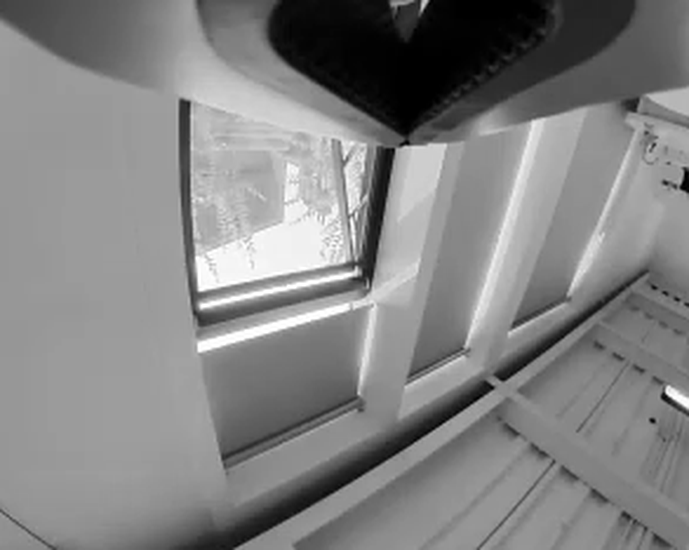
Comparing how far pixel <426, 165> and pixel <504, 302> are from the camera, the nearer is pixel <426, 165>.
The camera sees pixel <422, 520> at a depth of 146 centimetres.
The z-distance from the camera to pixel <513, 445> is 191 centimetres.
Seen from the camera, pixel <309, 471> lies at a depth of 140 centimetres.
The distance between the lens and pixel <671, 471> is 162 centimetres.
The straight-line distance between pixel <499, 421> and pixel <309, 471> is 140 centimetres.
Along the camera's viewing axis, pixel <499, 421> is 210 centimetres out.
